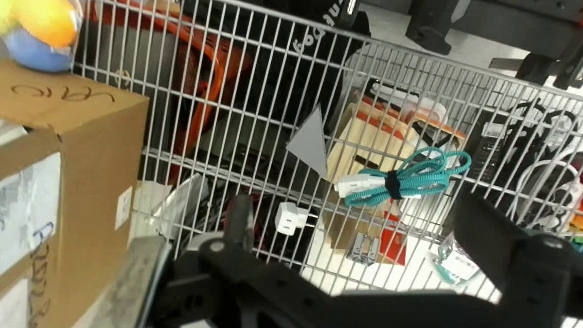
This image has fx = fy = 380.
[request] Camera distance of the two-pronged white adapter located at 286,217? Answer in centimeters. Say it as you would aloud.
[reply] Fifty-nine centimetres
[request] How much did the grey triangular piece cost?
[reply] I can't tell its price from the photo.
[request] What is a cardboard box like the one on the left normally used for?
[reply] It is normally used for storing, moving or shipping things.
[request] From the two-pronged white adapter located at 286,217, how far is the point at 562,231? Answer in centimeters. Say it as you would aloud.
[reply] Seventy-seven centimetres
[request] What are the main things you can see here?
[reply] I can see a cardboard box, a wire rack, a bundled teal cord, a small white plug adapter, a grey triangular piece and assorted items beneath the wires.
